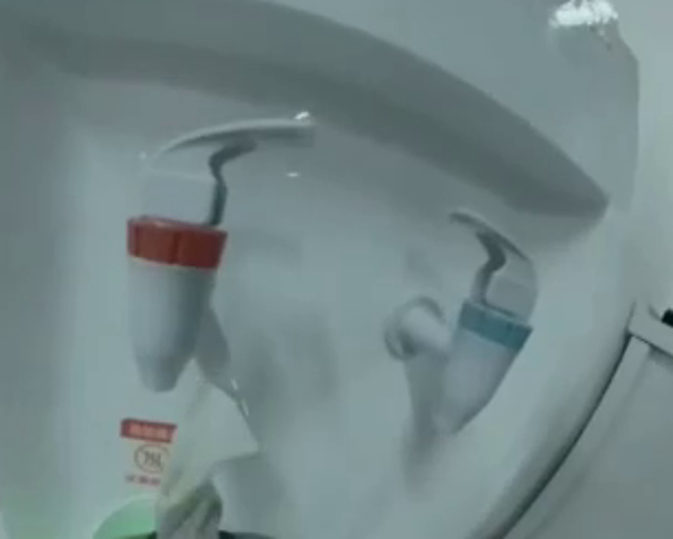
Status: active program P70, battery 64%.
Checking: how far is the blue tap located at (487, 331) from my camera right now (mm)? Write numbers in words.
one hundred sixteen millimetres

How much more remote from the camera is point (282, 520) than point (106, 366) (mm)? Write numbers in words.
forty-seven millimetres

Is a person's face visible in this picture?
No, no face is visible.

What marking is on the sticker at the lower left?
A circular symbol below a red strip

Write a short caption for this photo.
Two taps on a white water dispenser

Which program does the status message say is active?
The active program is P70.

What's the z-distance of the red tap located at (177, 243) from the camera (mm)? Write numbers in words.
seventy millimetres

